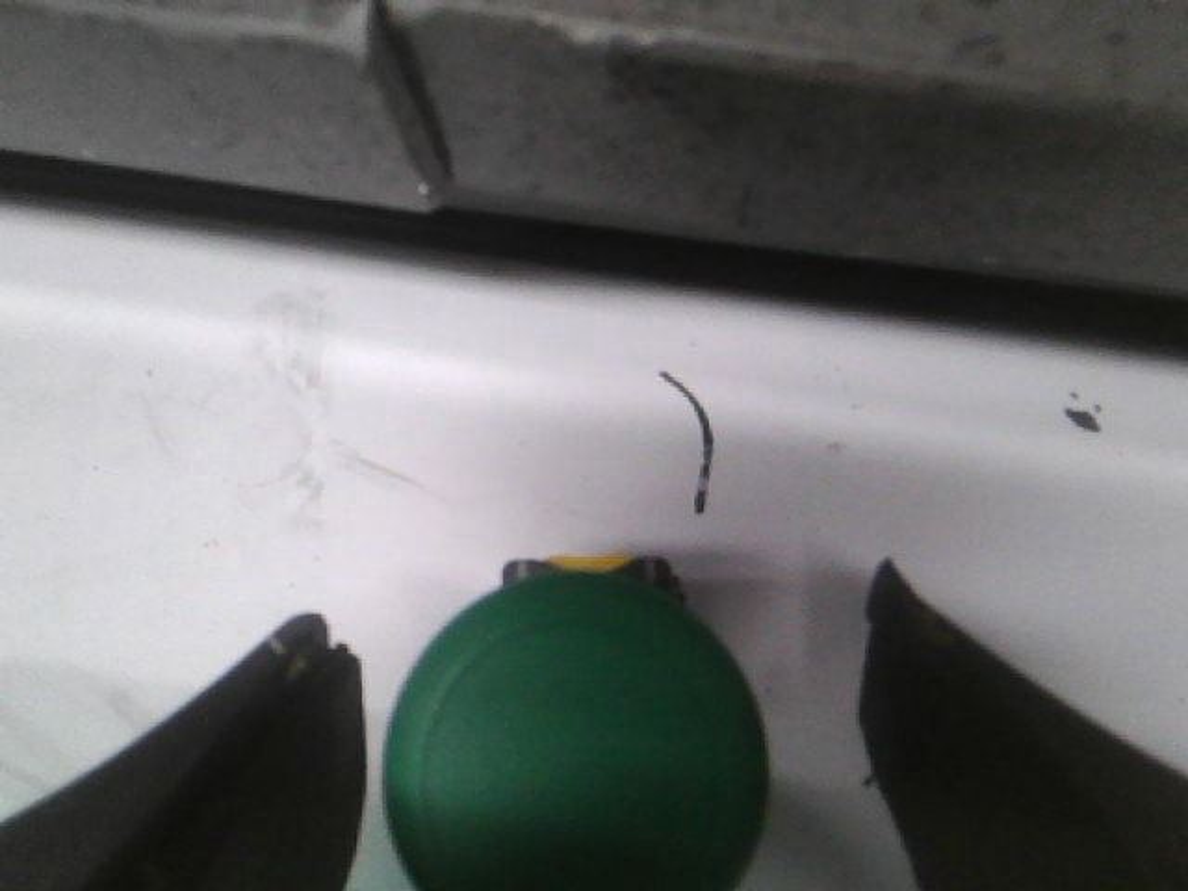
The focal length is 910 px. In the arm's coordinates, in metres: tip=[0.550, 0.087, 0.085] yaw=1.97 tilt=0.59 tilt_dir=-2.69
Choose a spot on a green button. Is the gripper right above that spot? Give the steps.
Green button: at (576, 747)
Spot straight below the gripper: (611, 674)
Offset right in the picture ~ -0.002 m
Offset up in the picture ~ -0.006 m
Picture right, in the arm's axes = (cos(yaw), sin(yaw)) = (cos(1.97), sin(1.97)) = (-0.389, 0.921)
Picture up, in the arm's axes = (-sin(yaw), cos(yaw)) = (-0.921, -0.389)
Move = offset right * picture right + offset up * picture up = -0.002 * (-0.389, 0.921) + (-0.006) * (-0.921, -0.389) = (0.006, 0.000) m
Target = tip + move = (0.550, 0.087) + (0.006, 0.000) = (0.556, 0.087) m
Length of the move = sqrt(0.006**2 + 0.000**2) = 0.006 m
Lined up (within 0.02 m)? 0.006 < 0.02, so yes
